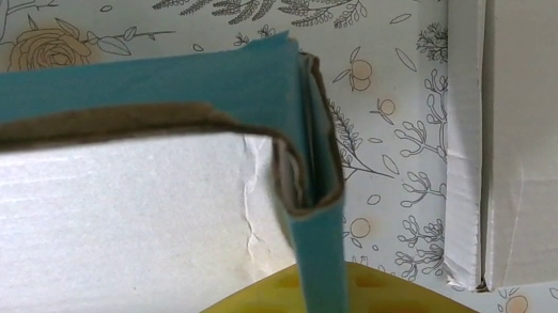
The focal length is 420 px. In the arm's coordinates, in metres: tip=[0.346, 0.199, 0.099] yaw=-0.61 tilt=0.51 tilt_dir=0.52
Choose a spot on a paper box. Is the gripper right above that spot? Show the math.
Paper box: pixel (139, 180)
Going straight down, the gripper lands at: (282, 216)
Error right in the image ≈ -0.049 m
Error up in the image ≈ 0.021 m
Image right, in the arm's axes = (cos(yaw), sin(yaw)) = (cos(-0.61), sin(-0.61)) = (0.820, -0.573)
Image up, in the arm's axes = (-sin(yaw), cos(yaw)) = (0.573, 0.820)
Move = error right × image right + error up × image up = -0.049 × (0.820, -0.573) + 0.021 × (0.573, 0.820) = (-0.028, 0.045) m
New position = tip + move = (0.346, 0.199) + (-0.028, 0.045) = (0.318, 0.244) m
Distance to move = √((-0.028)² + 0.045²) = 0.053 m
Lined up (within 0.02 m)? 0.053 ≥ 0.02, so no
